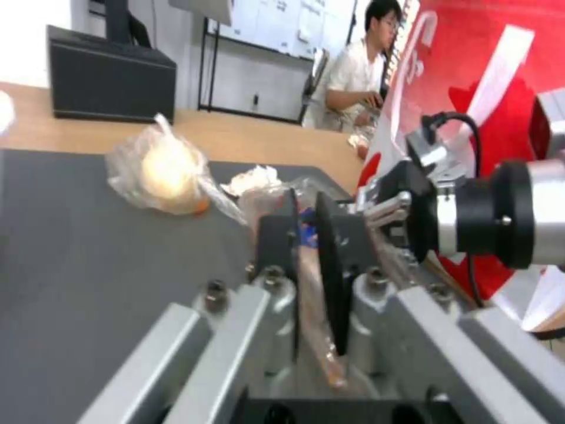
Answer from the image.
Question: Is the gap between the camera and the surface at (x=424, y=121) smaller than 50cm?
Answer: Yes

Question: Camera-to-surface at (x=151, y=191) range, in cm? A rough figure will do.
Answer: 32

Question: which of the surface at (x=193, y=95) and the surface at (x=452, y=184) does the camera see from farther away
Answer: surface at (x=193, y=95)

Question: what is distance of the surface at (x=511, y=188) to the camera
Measure in cm. A rough figure will do.
Answer: 21

